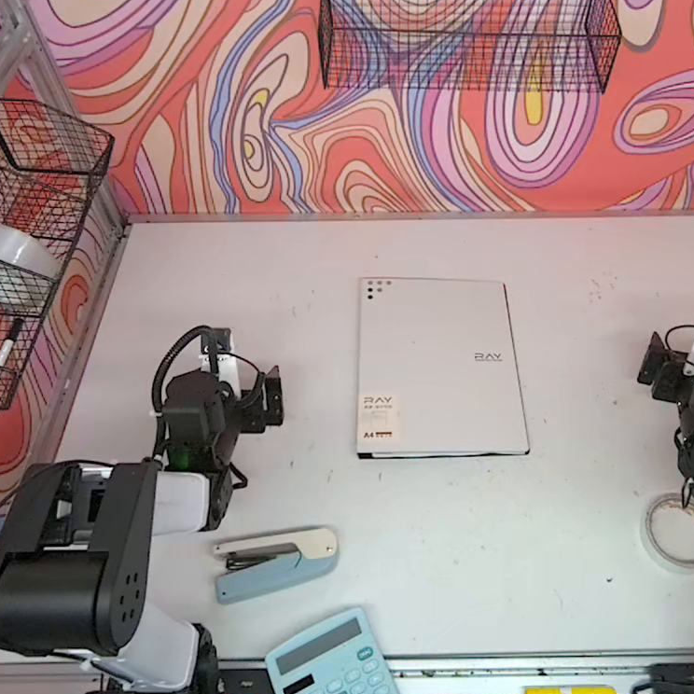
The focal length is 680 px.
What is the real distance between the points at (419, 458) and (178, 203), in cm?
66.3
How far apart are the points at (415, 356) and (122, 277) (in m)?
0.521
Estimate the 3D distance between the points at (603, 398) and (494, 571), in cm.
29.9
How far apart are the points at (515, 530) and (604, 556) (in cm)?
11.4
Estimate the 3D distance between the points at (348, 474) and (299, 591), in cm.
15.8
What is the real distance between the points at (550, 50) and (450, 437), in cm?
60.1
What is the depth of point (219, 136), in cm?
115.1
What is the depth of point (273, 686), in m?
0.731
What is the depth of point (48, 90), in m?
1.037
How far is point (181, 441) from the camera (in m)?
0.729
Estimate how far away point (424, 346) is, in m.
1.036
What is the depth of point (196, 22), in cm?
99.4
